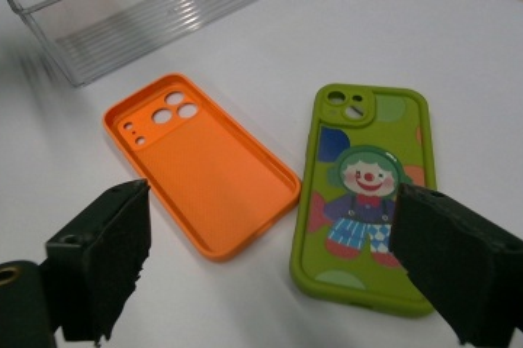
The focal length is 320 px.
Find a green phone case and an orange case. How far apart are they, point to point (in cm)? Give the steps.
Green phone case: pixel (365, 189), depth ≈ 18.5 cm
Orange case: pixel (201, 163), depth ≈ 22.1 cm
Offset in the image plane ≈ 10.2 cm
Depth offset = 22.1 − 18.5 = 3.6 cm
Distance = √(offset in the image plane² + depth offset²) = √(10.2² + 3.6²) = 10.8 cm
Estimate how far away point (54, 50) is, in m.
0.28
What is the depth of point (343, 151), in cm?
20.1
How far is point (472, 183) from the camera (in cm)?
18.9
